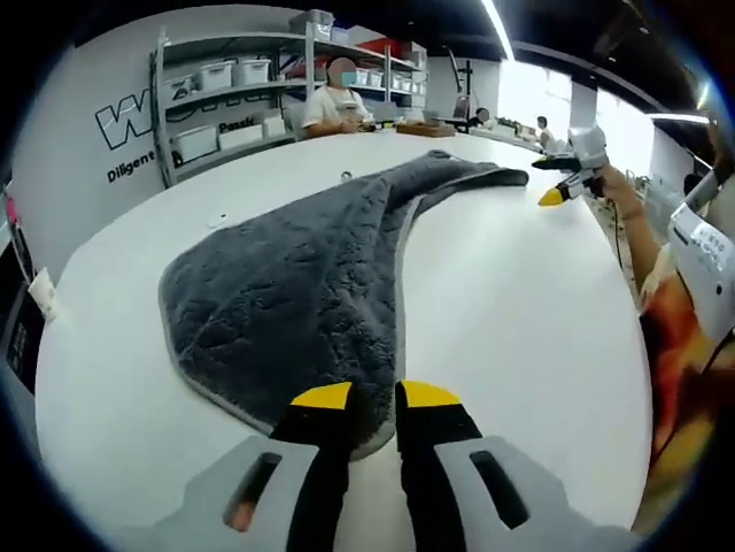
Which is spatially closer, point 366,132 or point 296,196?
point 296,196

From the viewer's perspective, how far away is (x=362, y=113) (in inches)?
54.86

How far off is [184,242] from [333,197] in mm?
240

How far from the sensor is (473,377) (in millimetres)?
136

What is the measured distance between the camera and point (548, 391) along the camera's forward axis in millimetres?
119

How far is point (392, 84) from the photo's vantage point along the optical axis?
2937 mm

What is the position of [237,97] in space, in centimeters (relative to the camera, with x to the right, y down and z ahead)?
(-147.4, -193.7, 180.7)

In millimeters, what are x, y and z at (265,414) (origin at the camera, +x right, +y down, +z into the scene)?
(-60, 79, 112)

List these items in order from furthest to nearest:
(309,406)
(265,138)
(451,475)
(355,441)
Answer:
(265,138)
(355,441)
(309,406)
(451,475)

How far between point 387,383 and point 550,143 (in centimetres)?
463.2

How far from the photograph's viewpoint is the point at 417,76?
3.568 m

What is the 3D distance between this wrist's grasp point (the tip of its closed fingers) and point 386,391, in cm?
1.8

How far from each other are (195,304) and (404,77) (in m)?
4.589

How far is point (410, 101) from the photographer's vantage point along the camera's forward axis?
3.881 m

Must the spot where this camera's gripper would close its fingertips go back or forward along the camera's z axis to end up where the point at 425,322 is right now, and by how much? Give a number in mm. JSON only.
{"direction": "forward", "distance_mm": 50}

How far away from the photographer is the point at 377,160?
0.583 metres

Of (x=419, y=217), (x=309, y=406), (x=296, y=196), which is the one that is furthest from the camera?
(x=296, y=196)

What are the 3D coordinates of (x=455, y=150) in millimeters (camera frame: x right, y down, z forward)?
(321, -483, 814)

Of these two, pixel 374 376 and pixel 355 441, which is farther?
pixel 374 376

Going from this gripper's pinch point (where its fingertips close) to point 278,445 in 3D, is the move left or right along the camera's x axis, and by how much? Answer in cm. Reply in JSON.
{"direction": "left", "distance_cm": 2.7}

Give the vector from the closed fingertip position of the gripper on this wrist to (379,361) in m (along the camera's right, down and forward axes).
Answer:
(0.007, 0.001, 0.014)

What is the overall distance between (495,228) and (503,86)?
605.7 cm

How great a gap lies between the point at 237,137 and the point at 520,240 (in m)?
2.450

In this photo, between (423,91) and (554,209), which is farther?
(423,91)

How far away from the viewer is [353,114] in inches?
54.08

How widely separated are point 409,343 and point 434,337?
19mm

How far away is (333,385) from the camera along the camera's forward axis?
0.334 ft
